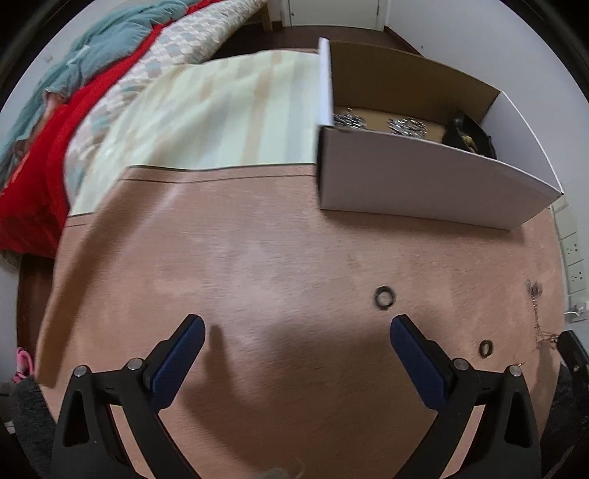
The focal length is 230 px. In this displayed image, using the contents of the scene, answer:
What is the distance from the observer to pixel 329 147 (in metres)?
0.088

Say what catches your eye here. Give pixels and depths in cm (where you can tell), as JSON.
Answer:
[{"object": "dark ring", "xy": [384, 296]}, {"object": "box", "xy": [423, 188], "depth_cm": 10.6}]

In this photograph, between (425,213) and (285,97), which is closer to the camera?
(425,213)

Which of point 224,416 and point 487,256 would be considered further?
point 487,256

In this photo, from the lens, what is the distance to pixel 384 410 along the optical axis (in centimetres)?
10.2

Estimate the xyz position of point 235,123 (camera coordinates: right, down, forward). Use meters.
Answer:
(-0.054, -0.110, 0.170)

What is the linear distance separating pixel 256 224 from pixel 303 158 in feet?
0.206

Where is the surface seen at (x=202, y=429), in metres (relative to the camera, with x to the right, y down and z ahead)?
(-0.060, 0.115, 0.102)

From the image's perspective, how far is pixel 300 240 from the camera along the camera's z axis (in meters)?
0.139

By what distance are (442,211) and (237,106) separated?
18.8 cm

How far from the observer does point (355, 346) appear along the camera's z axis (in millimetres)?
117

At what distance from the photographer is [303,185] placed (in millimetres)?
152

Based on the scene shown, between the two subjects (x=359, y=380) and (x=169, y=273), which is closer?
(x=359, y=380)

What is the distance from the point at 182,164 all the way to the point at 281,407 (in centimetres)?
18.8

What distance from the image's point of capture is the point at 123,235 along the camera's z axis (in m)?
0.140

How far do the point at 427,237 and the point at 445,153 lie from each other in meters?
0.071

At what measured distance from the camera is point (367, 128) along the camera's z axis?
166 millimetres

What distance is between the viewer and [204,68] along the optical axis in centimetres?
23.0
